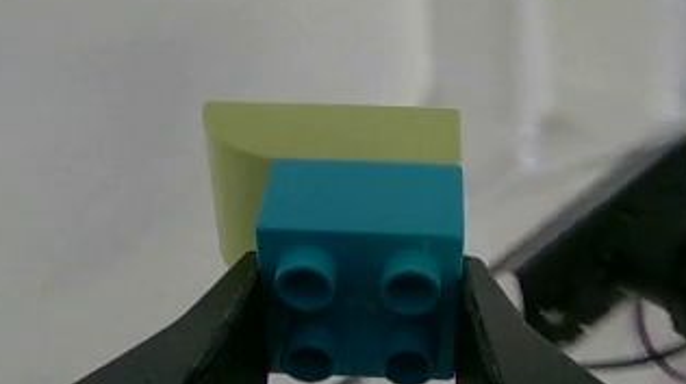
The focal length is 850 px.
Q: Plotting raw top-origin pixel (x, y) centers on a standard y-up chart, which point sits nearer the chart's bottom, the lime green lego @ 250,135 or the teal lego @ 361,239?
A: The lime green lego.
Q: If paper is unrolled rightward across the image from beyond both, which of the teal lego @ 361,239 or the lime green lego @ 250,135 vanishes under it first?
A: The lime green lego.
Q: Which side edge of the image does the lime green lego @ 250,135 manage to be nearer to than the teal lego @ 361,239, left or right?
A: Left.
